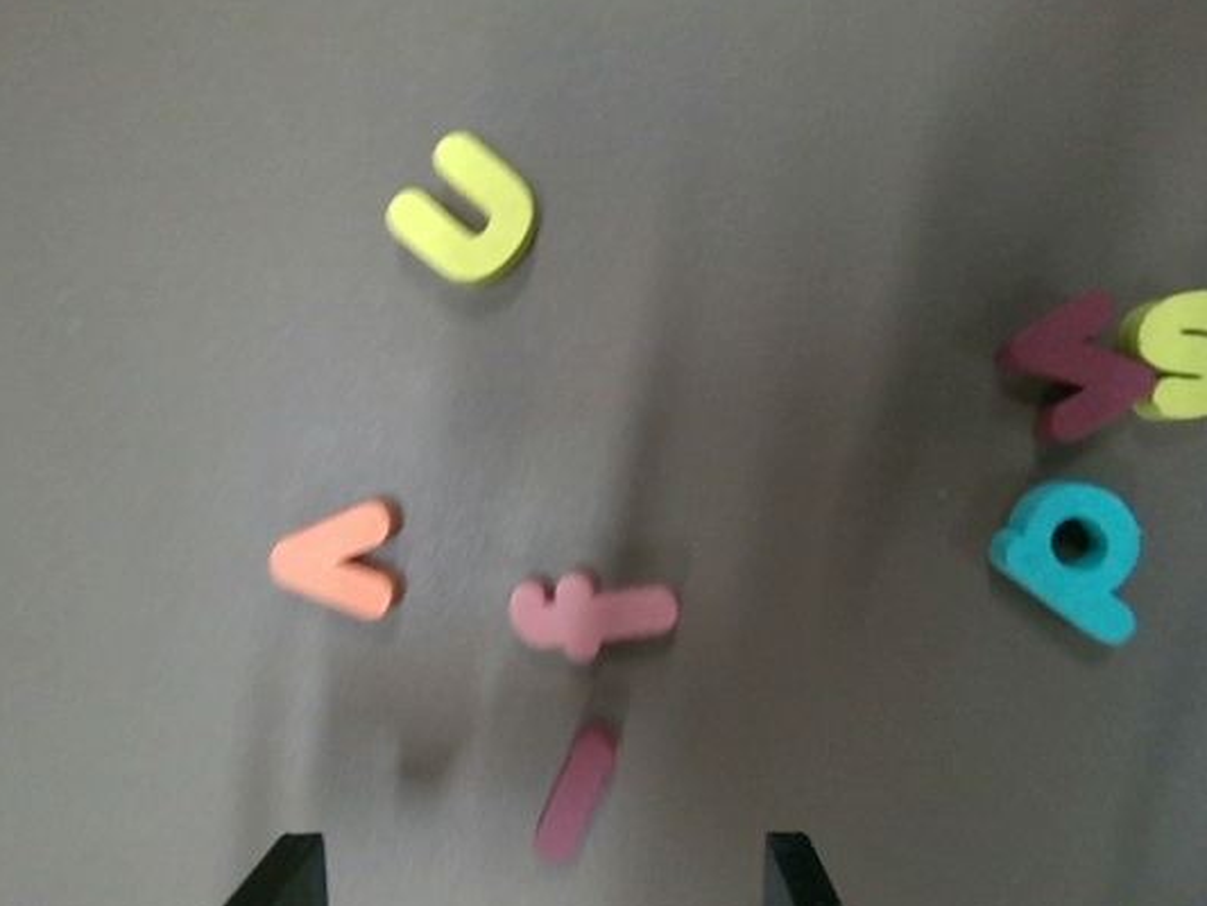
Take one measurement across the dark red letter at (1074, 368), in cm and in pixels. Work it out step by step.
True span: about 2.5 cm
Edges: (1041, 317), (1108, 422)
Apparent span = sqrt((1108 - 1041)^2 + (422 - 317)^2) = 125 px
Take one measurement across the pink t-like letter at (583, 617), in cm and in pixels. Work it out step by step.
True span: about 3.2 cm
Edges: (511, 606), (670, 632)
Apparent span = sqrt((670 - 511)^2 + (632 - 606)^2) = 161 px
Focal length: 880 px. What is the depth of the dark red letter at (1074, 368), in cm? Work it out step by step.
Depth = focal length * true span / apparent span = 880 * 2.5 / 125 = 17.6 cm
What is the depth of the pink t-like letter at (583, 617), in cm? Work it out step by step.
Depth = focal length * true span / apparent span = 880 * 3.2 / 161 = 17.5 cm
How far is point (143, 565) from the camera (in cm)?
18.1
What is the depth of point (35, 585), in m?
0.18
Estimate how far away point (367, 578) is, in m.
0.17
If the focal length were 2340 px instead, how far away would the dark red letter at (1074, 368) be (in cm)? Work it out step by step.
Depth = focal length * true span / apparent span = 2340 * 2.5 / 125 = 46.8 cm
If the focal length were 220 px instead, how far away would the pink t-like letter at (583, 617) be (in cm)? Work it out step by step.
Depth = focal length * true span / apparent span = 220 * 3.2 / 161 = 4.4 cm
